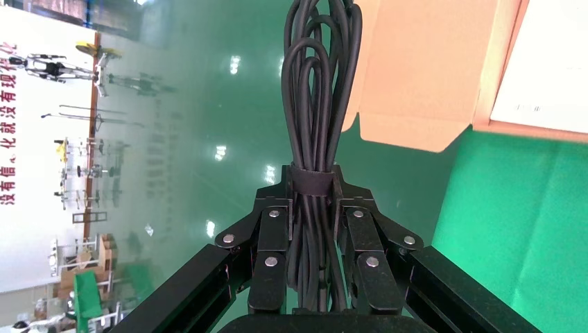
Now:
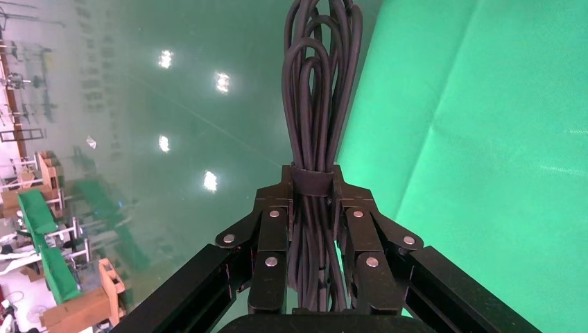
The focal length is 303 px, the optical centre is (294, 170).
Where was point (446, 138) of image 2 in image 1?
[531, 298]
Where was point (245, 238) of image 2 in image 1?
on the gripper
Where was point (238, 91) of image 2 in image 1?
hidden
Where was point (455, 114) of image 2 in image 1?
[537, 276]
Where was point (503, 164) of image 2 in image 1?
out of view
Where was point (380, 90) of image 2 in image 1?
[454, 241]
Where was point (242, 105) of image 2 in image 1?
hidden
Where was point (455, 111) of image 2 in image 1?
[538, 273]
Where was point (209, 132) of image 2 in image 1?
hidden
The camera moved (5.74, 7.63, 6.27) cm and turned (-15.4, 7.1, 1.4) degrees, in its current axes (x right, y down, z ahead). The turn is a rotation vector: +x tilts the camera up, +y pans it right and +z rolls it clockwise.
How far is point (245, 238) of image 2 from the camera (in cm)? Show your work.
In image 1: it moves with the camera, so can't triangulate
Estimated depth ≈ 10.9 cm
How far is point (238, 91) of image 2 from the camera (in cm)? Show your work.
In image 1: hidden, so can't triangulate
Estimated depth ≈ 58.0 cm
